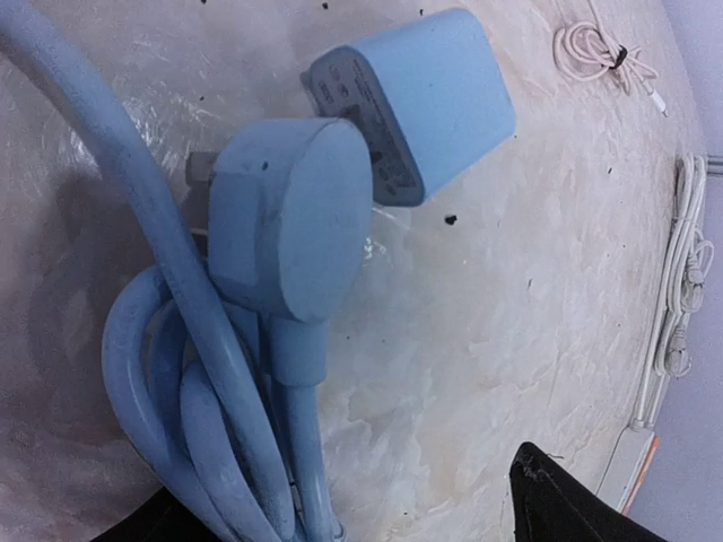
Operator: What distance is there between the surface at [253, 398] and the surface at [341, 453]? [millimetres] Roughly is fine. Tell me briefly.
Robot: Roughly 66 millimetres.
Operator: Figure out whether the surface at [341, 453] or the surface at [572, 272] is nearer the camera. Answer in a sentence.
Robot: It's the surface at [341, 453].
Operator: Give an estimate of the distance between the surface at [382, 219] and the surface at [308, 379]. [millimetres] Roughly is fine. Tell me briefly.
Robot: About 55 millimetres, straight-line.
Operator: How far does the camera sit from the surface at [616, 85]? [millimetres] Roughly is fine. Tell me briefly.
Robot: Around 207 millimetres.
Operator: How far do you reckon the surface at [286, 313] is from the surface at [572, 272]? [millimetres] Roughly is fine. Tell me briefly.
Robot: Around 177 millimetres.
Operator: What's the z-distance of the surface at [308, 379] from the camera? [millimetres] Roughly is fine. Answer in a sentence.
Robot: The depth is 75 millimetres.
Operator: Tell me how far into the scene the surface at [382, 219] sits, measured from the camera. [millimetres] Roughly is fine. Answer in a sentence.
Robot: The surface at [382, 219] sits about 114 millimetres away.
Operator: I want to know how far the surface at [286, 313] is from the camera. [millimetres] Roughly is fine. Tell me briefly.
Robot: Around 61 millimetres.
